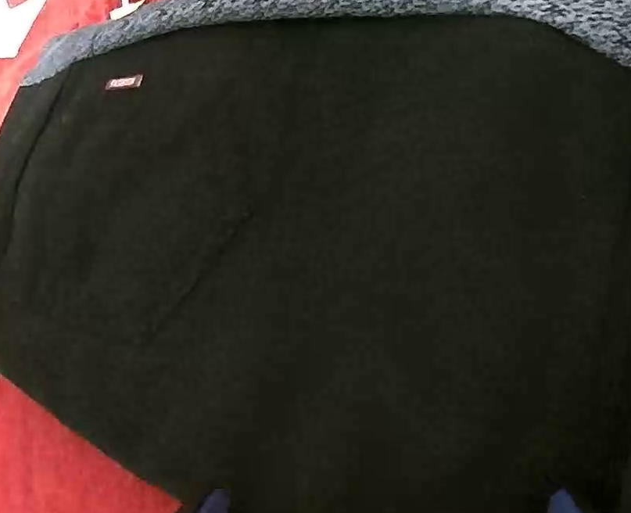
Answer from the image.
<question>From where the camera sits, does the surface at (293, 295) lie nearer than the surface at (12, 361)? (yes/no)</question>
<answer>Yes.</answer>
<question>What is the distance between the surface at (293, 295) and the point near (358, 268), measured point to point? Reply in plain English.</question>
<answer>Best guess: 2.1 centimetres.</answer>
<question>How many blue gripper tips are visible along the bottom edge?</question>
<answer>Two</answer>
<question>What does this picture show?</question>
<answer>It shows a close view of dark fabric spread out over a red surface, with a strip of speckled grey material beyond it.</answer>
<question>Are the camera and the small label near (123, 84) less than 9 centimetres apart? (yes/no)</question>
<answer>No.</answer>
<question>Camera-to-point near (358, 268) range? Reply in plain English.</question>
<answer>About 13.2 centimetres from the camera.</answer>
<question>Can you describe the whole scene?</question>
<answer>A large piece of black fabric, possibly a garment, fills most of the view and has a small label near its upper left. A mottled grey-blue fabric runs along the top, and a red surface shows at the left. Two bluish gripper tips poke in at the bottom edge.</answer>
